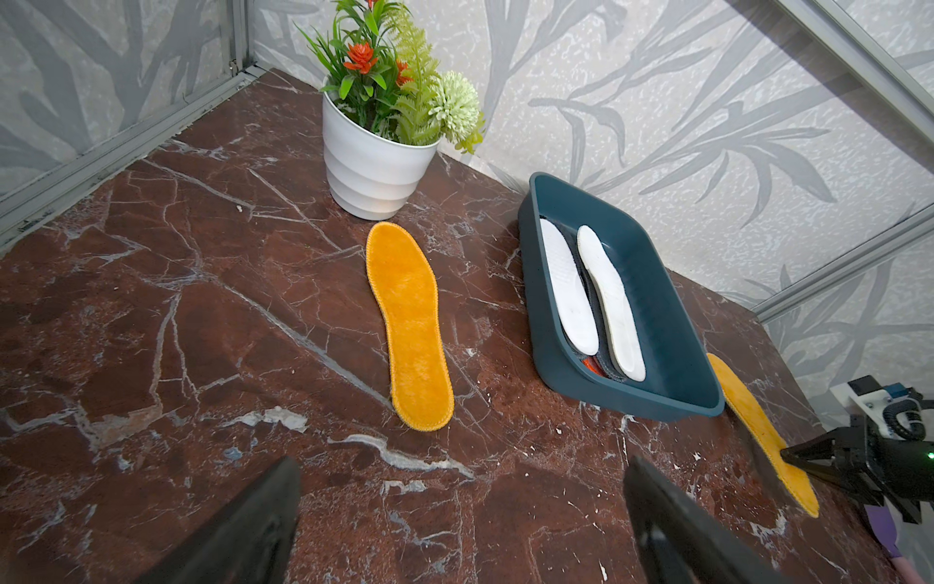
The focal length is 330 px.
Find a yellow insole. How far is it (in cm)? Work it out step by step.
Pixel: (400, 274)
Edge pixels: (391, 223), (431, 430)
Apparent size = √((431 - 391)² + (430 - 223)²) = 211 px
Real size ≈ 23.5 cm
Depth = focal length × real size / apparent size = 330 × 23.5 / 211 = 36.8 cm
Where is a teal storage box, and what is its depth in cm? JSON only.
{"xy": [569, 208], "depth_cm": 57.0}
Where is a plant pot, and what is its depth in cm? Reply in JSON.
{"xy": [377, 169], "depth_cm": 33.7}
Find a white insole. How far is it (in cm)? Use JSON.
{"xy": [575, 313], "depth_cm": 39.4}
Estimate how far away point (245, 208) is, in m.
0.339
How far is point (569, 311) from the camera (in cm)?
39.0
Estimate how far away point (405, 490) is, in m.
0.257
